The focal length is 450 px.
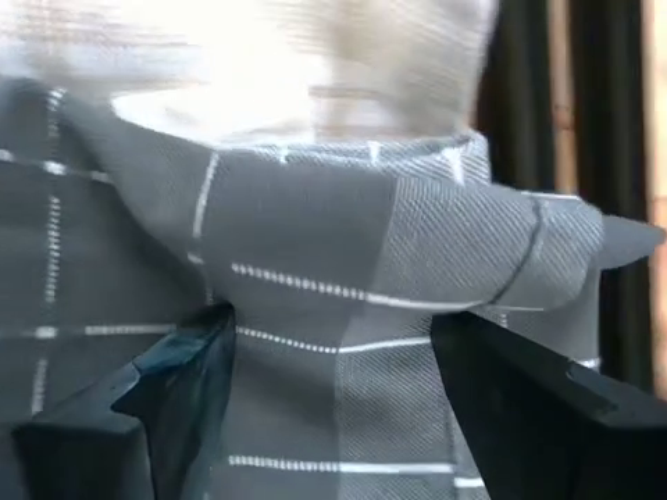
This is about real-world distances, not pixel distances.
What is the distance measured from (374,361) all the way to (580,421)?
0.163 feet

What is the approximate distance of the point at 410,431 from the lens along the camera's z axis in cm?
11.0

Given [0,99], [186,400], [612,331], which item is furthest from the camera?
[612,331]

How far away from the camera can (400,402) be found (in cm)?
10.8

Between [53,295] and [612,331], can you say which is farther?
[612,331]

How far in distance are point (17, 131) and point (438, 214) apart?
0.093 m

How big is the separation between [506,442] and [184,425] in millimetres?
55

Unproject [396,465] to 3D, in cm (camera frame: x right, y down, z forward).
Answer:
(1.5, 5.3, 11.2)

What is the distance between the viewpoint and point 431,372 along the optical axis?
0.356 ft

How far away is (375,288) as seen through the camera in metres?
0.096

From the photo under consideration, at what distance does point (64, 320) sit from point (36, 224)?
23 mm

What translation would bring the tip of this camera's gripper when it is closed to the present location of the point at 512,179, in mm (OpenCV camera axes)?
(60, -44, 53)

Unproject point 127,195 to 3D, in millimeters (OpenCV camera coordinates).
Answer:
(-46, -12, 96)

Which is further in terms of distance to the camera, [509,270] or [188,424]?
[509,270]

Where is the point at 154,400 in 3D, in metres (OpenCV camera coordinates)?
(-0.024, 0.020, 0.058)

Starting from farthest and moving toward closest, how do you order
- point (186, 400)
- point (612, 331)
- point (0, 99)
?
point (612, 331), point (0, 99), point (186, 400)

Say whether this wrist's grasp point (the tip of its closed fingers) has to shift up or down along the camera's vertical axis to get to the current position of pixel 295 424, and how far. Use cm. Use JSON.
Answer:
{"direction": "down", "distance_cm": 2.3}

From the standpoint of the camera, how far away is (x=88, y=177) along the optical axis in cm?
9.9

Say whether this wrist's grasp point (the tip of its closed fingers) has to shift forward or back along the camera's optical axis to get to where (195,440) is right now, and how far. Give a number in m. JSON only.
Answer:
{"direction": "back", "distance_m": 0.038}

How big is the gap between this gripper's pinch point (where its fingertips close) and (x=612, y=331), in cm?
14.1

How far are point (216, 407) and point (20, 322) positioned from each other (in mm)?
51

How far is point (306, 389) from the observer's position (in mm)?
106

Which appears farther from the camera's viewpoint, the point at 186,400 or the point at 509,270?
the point at 509,270

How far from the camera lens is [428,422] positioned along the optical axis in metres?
0.109

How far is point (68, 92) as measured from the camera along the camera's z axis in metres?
0.098

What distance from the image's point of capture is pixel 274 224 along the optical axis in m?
0.093

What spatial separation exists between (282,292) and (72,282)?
0.049 meters
